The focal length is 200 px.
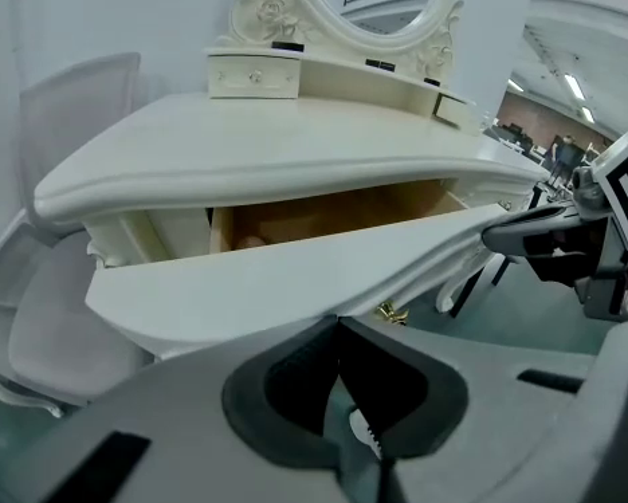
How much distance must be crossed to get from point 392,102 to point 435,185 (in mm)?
384

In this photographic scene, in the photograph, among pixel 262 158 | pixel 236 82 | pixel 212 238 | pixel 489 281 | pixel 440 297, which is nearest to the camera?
pixel 262 158

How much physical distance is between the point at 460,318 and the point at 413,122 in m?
0.968

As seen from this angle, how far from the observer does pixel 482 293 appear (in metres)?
0.955

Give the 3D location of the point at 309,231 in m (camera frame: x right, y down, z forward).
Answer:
(-0.007, -0.028, 0.287)

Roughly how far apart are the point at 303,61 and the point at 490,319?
1357mm

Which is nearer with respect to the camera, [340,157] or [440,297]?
[340,157]

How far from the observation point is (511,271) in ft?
3.497

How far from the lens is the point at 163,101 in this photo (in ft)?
0.950

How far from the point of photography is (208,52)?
0.743 ft

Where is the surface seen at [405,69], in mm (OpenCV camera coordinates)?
(260, -521, 403)

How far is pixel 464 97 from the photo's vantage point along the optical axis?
51.8 cm

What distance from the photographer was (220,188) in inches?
4.88

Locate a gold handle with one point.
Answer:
[388, 311]

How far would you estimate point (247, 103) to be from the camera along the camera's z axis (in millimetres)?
270

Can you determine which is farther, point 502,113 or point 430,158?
point 502,113

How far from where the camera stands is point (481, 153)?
0.246 m

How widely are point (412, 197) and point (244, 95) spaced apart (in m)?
0.357
